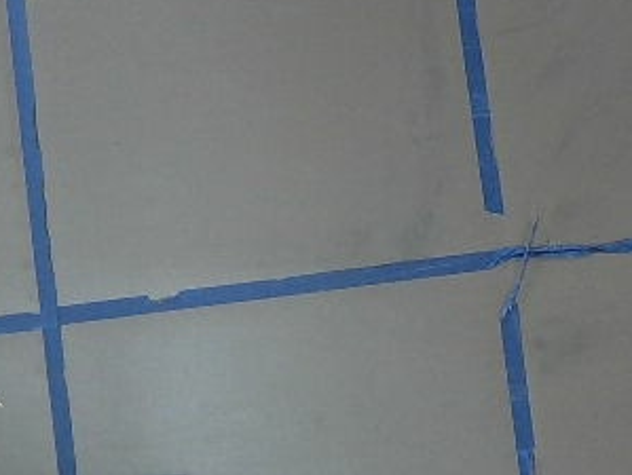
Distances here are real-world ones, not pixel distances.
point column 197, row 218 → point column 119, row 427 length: 0.119 metres
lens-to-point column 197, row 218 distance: 0.536 metres
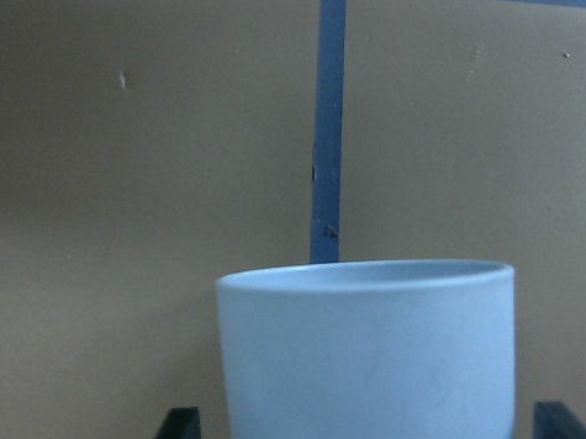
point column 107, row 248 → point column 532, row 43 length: 0.176 metres
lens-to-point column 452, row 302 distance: 0.141 metres
